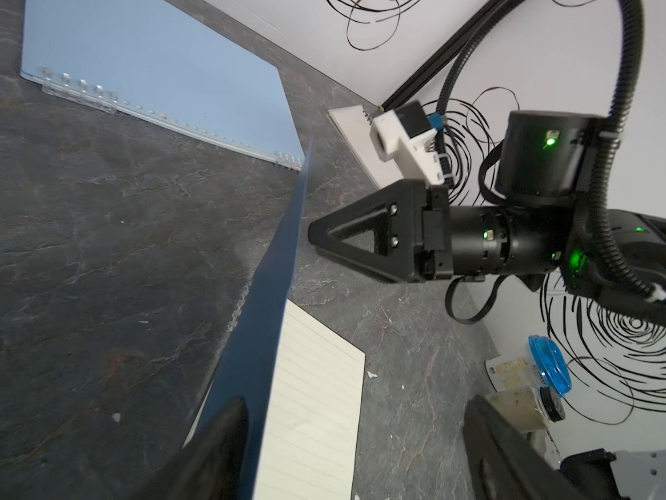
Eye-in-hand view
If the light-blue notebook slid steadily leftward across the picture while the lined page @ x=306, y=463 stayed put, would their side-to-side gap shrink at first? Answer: No.
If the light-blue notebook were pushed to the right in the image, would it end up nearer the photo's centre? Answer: Yes.
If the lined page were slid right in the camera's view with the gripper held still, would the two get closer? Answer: Yes.
